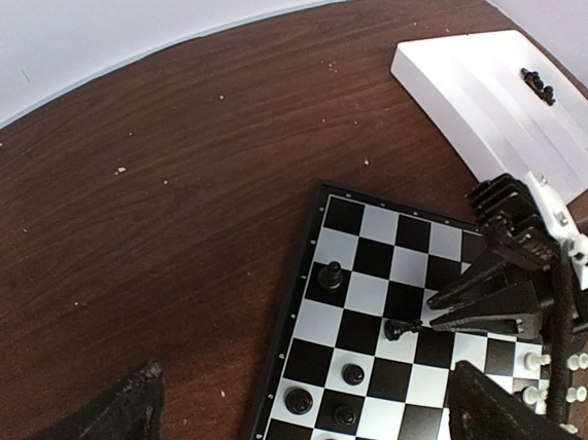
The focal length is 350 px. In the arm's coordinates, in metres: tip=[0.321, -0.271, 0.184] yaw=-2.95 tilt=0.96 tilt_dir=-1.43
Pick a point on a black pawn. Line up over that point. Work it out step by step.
Black pawn: pixel (298, 400)
Spot straight below the gripper: (291, 388)
Error right in the image: about 0.004 m
Error up in the image: about -0.009 m
Image right, in the arm's axes = (cos(yaw), sin(yaw)) = (cos(-2.95), sin(-2.95)) = (-0.982, -0.190)
Image up, in the arm's axes = (-sin(yaw), cos(yaw)) = (0.190, -0.982)
Move = error right * image right + error up * image up = 0.004 * (-0.982, -0.190) + (-0.009) * (0.190, -0.982) = (-0.006, 0.008) m
New position = tip + move = (0.321, -0.271) + (-0.006, 0.008) = (0.315, -0.263) m
Length of the move = sqrt((-0.006)^2 + 0.008^2) = 0.010 m
Lined up to begin with (within 0.02 m)? 0.010 < 0.02, so yes
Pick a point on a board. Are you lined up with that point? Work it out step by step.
Board: pixel (399, 252)
Spot straight below the gripper: (291, 388)
Error right in the image: about 0.088 m
Error up in the image: about 0.109 m
Image right, in the arm's axes = (cos(yaw), sin(yaw)) = (cos(-2.95), sin(-2.95)) = (-0.982, -0.190)
Image up, in the arm's axes = (-sin(yaw), cos(yaw)) = (0.190, -0.982)
Move = error right * image right + error up * image up = 0.088 * (-0.982, -0.190) + 0.109 * (0.190, -0.982) = (-0.066, -0.124) m
New position = tip + move = (0.321, -0.271) + (-0.066, -0.124) = (0.255, -0.395) m
Length of the move = sqrt((-0.066)^2 + (-0.124)^2) = 0.140 m
Lined up (within 0.02 m)? 0.140 >= 0.02, so no
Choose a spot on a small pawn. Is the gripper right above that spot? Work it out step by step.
Small pawn: pixel (575, 393)
Spot straight below the gripper: (291, 388)
Error right in the image: about 0.229 m
Error up in the image: about -0.033 m
Image right, in the arm's axes = (cos(yaw), sin(yaw)) = (cos(-2.95), sin(-2.95)) = (-0.982, -0.190)
Image up, in the arm's axes = (-sin(yaw), cos(yaw)) = (0.190, -0.982)
Move = error right * image right + error up * image up = 0.229 * (-0.982, -0.190) + (-0.033) * (0.190, -0.982) = (-0.231, -0.011) m
New position = tip + move = (0.321, -0.271) + (-0.231, -0.011) = (0.090, -0.282) m
Length of the move = sqrt((-0.231)^2 + (-0.011)^2) = 0.231 m
Lined up (within 0.02 m)? 0.231 >= 0.02, so no
